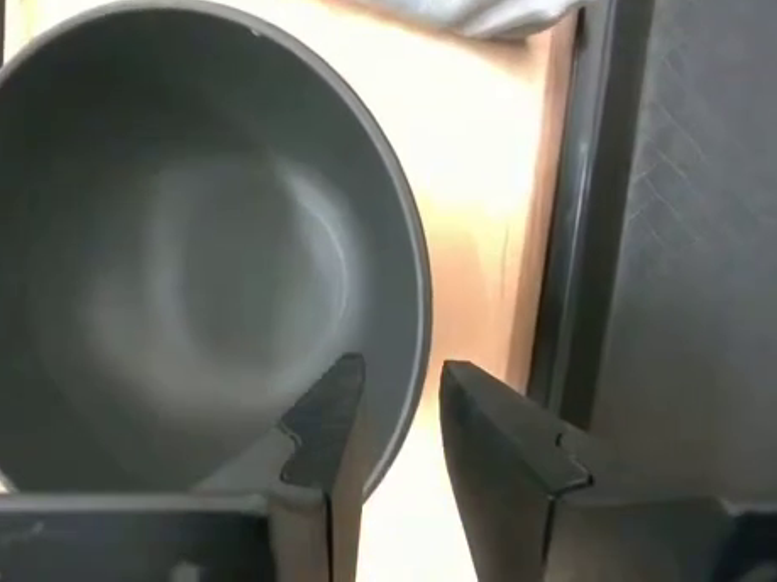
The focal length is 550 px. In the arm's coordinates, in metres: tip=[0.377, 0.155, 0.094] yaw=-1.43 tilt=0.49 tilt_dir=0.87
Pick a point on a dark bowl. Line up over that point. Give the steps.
Dark bowl: pixel (181, 251)
Where the gripper would land: (471, 335)
Error right in the image ≈ -0.102 m
Error up in the image ≈ 0.032 m
Image right, in the arm's axes = (cos(yaw), sin(yaw)) = (cos(-1.43), sin(-1.43)) = (0.140, -0.990)
Image up, in the arm's axes = (-sin(yaw), cos(yaw)) = (0.990, 0.140)
Move = error right * image right + error up * image up = -0.102 * (0.140, -0.990) + 0.032 * (0.990, 0.140) = (0.017, 0.105) m
Goal = tip + move = (0.377, 0.155) + (0.017, 0.105) = (0.394, 0.260) m
Distance to move = sqrt(0.017^2 + 0.105^2) = 0.106 m
Lined up before moving (within 0.02 m)? 0.106 >= 0.02, so no
